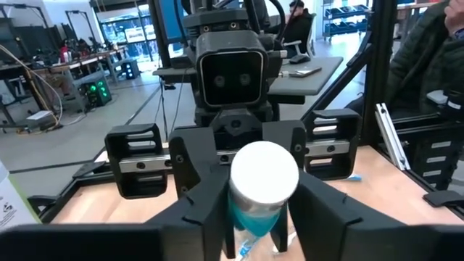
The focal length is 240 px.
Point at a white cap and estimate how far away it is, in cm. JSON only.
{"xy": [264, 172], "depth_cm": 7.7}
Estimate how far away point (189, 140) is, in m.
0.15
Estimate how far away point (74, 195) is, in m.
0.54
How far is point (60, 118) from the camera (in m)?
3.76
